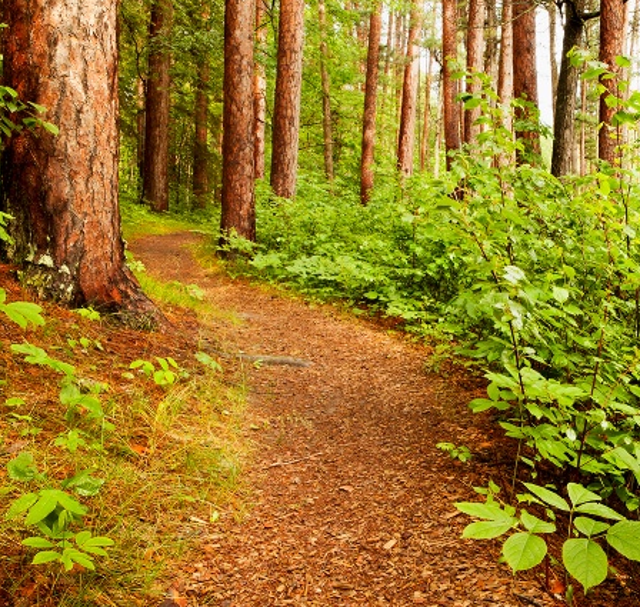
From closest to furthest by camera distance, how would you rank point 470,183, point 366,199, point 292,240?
1. point 470,183
2. point 292,240
3. point 366,199

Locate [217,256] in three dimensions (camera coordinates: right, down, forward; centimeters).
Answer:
(-163, -77, 907)

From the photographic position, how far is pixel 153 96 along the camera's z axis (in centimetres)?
1447

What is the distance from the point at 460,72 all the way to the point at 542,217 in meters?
1.55

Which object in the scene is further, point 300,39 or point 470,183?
point 300,39

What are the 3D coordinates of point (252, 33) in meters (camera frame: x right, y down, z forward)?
(-1.04, -4.13, 8.48)

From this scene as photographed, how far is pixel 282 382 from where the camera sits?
4425 millimetres

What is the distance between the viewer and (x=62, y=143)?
12.2ft

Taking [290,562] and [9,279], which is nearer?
[290,562]

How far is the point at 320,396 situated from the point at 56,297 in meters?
1.92

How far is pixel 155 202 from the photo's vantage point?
50.8ft

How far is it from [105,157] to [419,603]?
10.8 ft

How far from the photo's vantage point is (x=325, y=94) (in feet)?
56.0

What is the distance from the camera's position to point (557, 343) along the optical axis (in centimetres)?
321

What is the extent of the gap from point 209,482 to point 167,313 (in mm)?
2567

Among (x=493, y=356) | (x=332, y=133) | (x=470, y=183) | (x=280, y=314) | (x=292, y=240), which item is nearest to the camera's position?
(x=493, y=356)

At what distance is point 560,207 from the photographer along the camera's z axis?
3973mm

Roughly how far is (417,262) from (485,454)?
13.6 ft

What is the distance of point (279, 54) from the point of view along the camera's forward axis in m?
9.68

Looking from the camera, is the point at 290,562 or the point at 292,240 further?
the point at 292,240

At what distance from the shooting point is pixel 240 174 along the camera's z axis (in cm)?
874

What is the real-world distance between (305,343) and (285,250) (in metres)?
3.51

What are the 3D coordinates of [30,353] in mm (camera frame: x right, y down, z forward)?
(-1316, 219, 2620)
